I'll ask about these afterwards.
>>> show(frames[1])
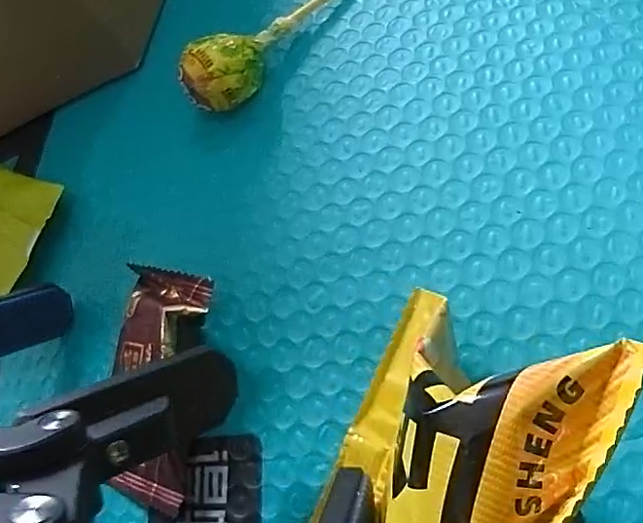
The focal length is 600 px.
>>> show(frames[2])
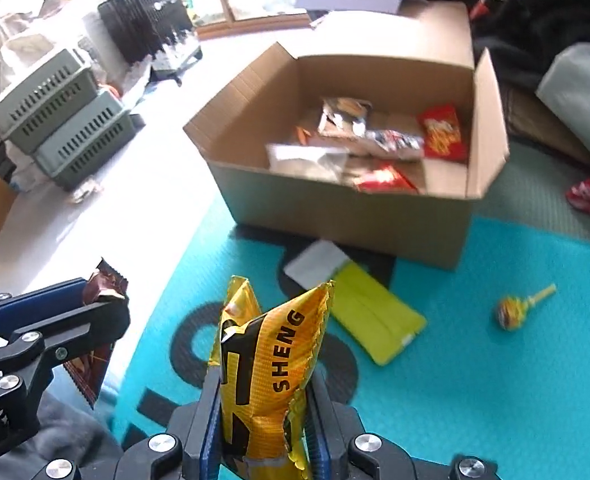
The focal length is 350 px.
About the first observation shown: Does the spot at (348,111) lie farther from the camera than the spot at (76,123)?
no
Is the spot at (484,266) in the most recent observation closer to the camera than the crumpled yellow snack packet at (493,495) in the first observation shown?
no
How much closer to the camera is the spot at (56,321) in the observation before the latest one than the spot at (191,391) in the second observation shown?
2.8 in
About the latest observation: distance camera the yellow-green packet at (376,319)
10.3 in
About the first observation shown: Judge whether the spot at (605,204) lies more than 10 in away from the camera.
no
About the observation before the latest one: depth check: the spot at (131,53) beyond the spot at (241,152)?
yes
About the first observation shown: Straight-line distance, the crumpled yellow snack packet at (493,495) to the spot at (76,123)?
9.3 in
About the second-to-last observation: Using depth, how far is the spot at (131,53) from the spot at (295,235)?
5.0 in
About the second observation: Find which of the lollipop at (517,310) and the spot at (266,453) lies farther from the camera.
the lollipop at (517,310)
